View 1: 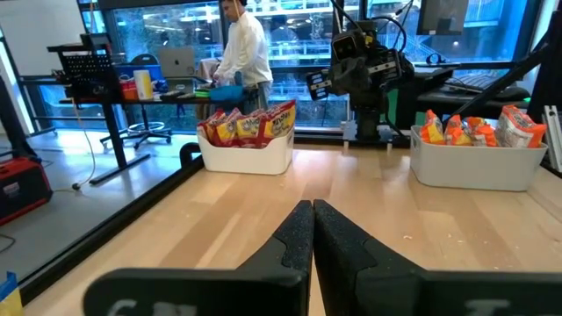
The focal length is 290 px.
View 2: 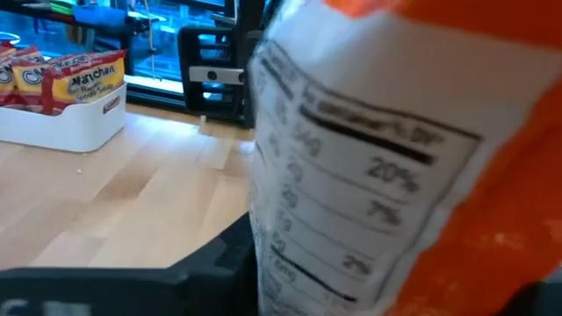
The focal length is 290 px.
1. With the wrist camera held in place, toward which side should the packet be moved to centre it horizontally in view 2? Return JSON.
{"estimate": "right"}
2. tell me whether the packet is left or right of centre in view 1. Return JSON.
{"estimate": "right"}
